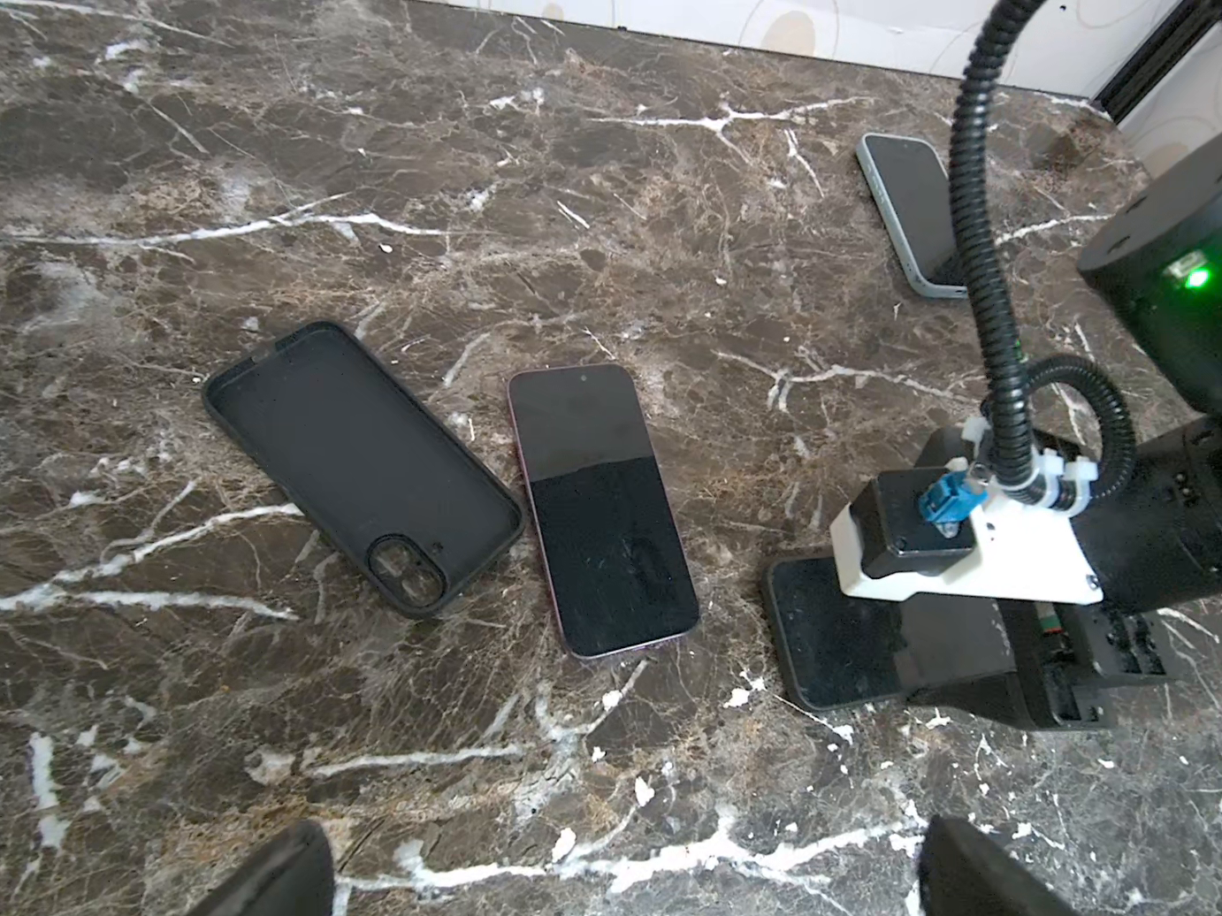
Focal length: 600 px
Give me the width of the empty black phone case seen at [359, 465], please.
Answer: About 0.075 metres.
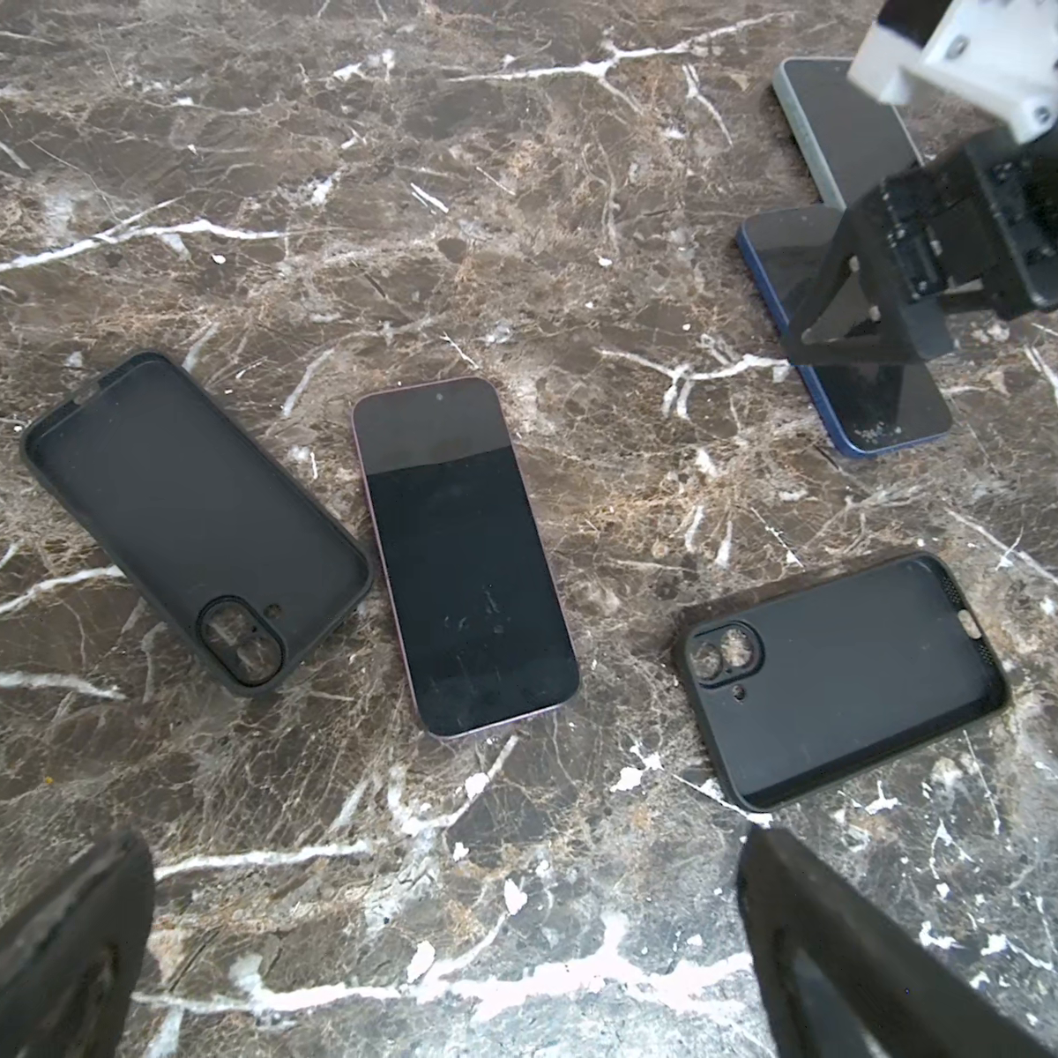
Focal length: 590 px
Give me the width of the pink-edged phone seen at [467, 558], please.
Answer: About 0.070 metres.
